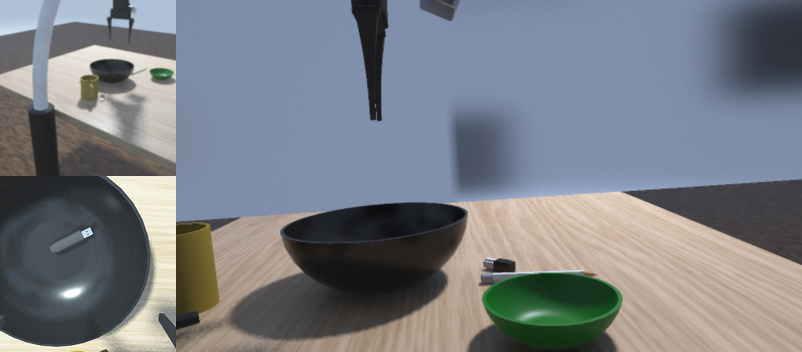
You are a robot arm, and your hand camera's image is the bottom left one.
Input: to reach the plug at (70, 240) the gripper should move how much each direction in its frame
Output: Left by 1.2 cm, up by 1.3 cm, forward by 15.5 cm
